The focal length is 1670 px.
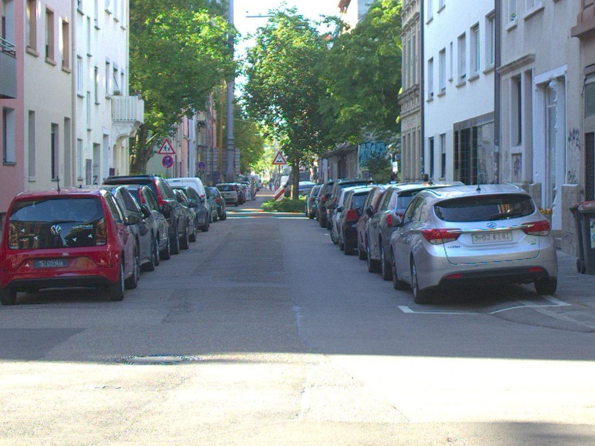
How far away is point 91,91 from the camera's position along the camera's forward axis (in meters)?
53.5

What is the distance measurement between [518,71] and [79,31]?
16733mm

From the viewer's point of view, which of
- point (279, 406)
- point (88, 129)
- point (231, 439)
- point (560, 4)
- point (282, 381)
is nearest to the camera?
point (231, 439)

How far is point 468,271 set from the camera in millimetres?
20576

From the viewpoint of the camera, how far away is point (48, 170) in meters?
45.6

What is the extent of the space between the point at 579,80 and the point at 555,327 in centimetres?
1464

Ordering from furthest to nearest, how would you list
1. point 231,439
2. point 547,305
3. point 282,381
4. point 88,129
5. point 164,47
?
point 164,47 → point 88,129 → point 547,305 → point 282,381 → point 231,439

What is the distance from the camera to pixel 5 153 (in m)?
38.9

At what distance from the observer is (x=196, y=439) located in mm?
9720

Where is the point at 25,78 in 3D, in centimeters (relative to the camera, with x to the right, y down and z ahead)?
(-622, -329, 3815)

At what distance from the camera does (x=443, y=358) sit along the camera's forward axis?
1446 cm

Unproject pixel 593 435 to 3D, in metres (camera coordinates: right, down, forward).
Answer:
(1.76, 1.25, 9.94)

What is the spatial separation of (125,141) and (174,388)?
5468 cm

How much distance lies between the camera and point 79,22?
51319mm

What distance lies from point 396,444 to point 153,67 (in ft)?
229

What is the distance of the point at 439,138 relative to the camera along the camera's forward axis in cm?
6032

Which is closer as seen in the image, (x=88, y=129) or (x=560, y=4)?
(x=560, y=4)

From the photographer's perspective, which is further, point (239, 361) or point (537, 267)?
point (537, 267)

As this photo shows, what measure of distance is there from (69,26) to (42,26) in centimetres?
528

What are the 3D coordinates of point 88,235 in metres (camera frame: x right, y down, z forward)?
(-2.69, 0.16, 21.52)

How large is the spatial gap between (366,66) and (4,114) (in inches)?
1536

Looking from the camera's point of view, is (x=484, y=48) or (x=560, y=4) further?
(x=484, y=48)

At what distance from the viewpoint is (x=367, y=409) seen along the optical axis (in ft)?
36.1
